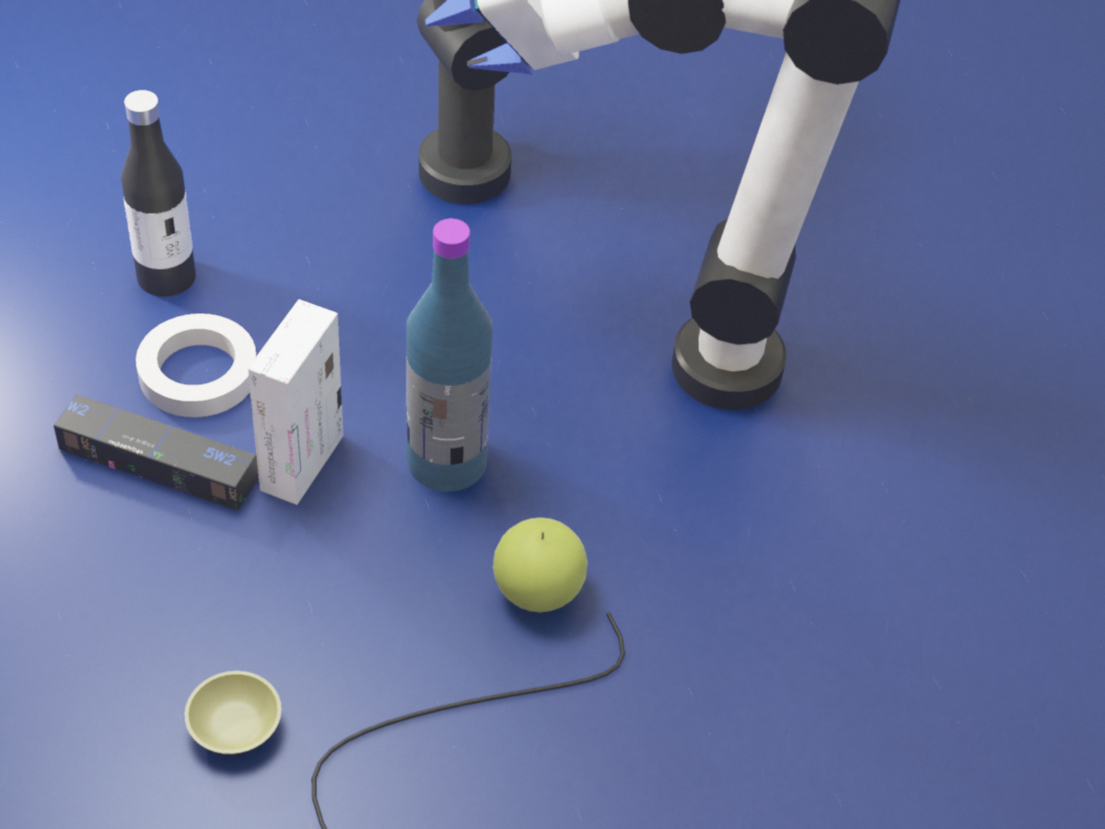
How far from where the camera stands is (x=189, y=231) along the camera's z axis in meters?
1.856

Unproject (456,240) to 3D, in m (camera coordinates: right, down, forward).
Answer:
(-0.080, -0.144, 1.533)

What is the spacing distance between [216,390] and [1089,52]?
3.780 ft

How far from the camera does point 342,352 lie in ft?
6.074

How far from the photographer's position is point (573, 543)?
162.5 centimetres

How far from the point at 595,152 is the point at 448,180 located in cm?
18.8

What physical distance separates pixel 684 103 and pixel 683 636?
73.7 cm

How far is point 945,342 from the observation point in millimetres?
1907

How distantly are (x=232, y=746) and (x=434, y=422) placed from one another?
1.108 feet

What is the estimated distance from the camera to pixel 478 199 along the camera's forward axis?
6.547 feet

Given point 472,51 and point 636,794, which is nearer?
point 636,794

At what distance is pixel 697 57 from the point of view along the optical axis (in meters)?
2.190

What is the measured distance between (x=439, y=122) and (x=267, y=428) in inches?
18.40

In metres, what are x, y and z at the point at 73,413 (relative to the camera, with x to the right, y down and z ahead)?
(-0.449, -0.001, 1.734)

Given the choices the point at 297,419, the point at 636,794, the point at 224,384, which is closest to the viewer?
the point at 636,794

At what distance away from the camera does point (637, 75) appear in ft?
7.095

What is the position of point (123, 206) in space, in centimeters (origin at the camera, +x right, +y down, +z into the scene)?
(-45.6, -22.1, 197.1)

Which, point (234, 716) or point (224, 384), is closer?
point (234, 716)

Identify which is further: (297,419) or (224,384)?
(224,384)

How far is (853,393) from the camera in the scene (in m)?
1.853

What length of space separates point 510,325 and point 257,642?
449 mm

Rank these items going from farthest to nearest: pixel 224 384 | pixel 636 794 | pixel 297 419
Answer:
pixel 224 384 → pixel 297 419 → pixel 636 794

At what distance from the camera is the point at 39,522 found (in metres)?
1.693
